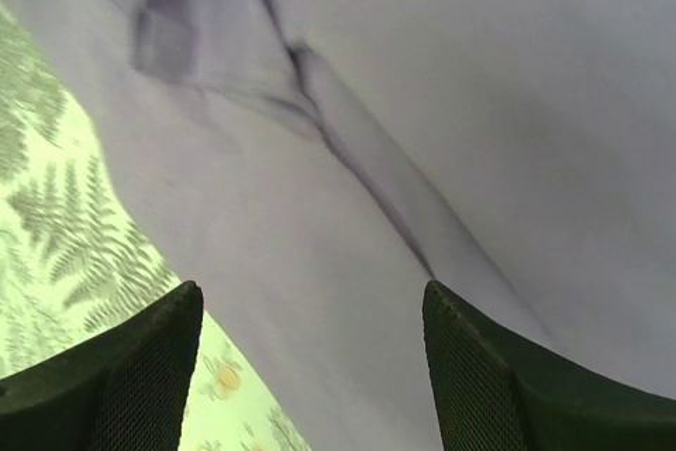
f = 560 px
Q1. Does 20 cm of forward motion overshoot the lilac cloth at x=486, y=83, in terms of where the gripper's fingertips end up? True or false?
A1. True

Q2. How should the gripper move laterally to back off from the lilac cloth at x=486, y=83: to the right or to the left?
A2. Left

